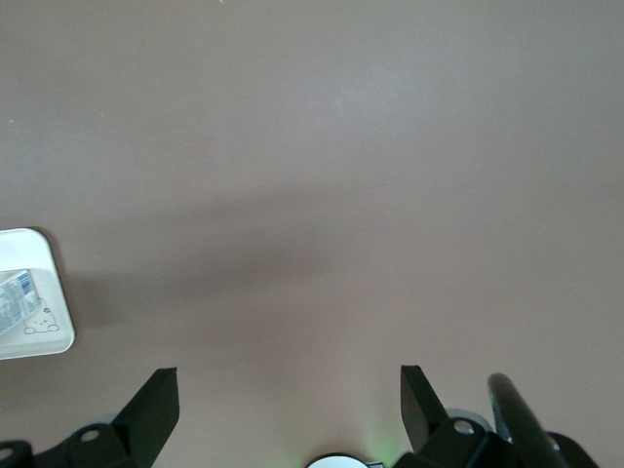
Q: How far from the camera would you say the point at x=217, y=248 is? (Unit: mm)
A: 607mm
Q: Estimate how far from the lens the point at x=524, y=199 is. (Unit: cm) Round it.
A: 59cm
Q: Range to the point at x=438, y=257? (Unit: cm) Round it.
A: 61cm
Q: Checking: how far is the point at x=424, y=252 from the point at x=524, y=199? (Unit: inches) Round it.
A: 7in
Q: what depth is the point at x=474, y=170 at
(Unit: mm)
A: 575mm
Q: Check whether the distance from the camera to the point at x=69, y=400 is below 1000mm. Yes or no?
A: yes
